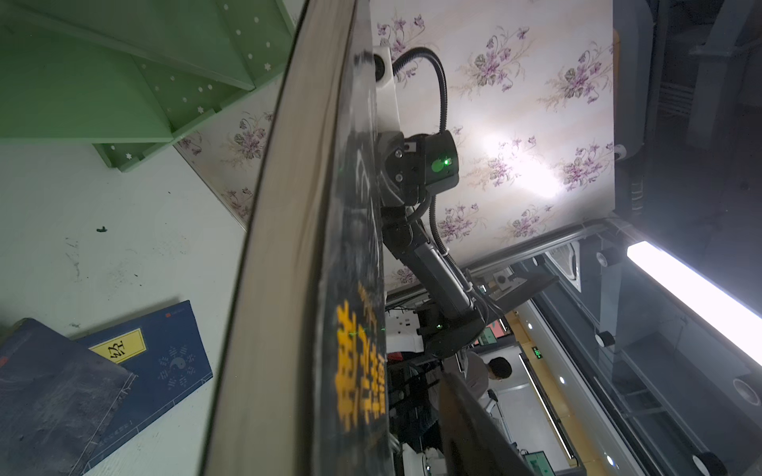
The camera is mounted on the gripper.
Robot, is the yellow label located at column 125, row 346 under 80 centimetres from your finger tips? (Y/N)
Y
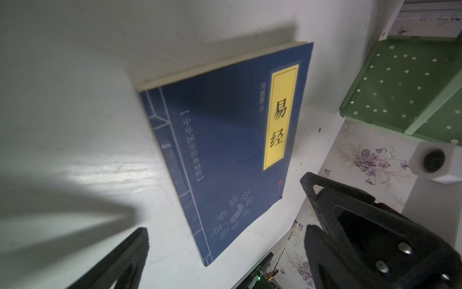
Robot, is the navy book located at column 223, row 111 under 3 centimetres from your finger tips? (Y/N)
N
